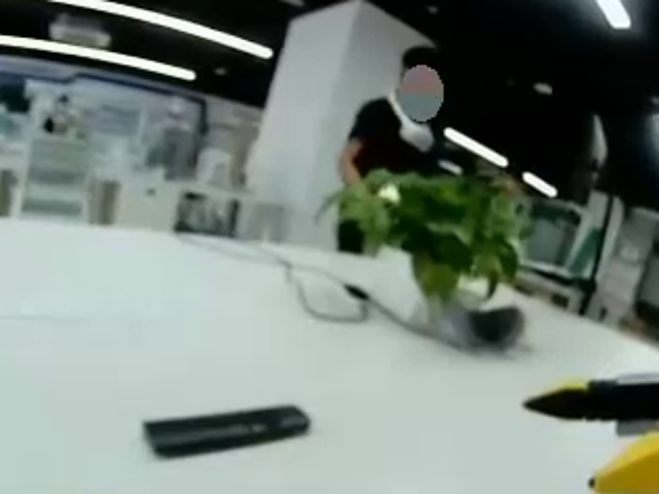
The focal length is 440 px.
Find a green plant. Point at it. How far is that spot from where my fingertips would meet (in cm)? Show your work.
Where the fingertips would meet: at (332, 457), depth ≈ 12.4 cm
Green plant: at (459, 227), depth ≈ 72.1 cm
Ahead = object depth - fingertip depth = 72.1 - 12.4 = 59.7 cm
Right of the fingertips ≈ 20.1 cm
Down from the fingertips ≈ -15.1 cm
Total distance = sqrt(ahead^2 + right^2 + down^2) = sqrt(59.7^2 + 20.1^2 + (-15.1)^2) = 64.8 cm
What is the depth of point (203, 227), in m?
3.52
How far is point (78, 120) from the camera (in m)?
3.64
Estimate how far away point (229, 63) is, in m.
4.27
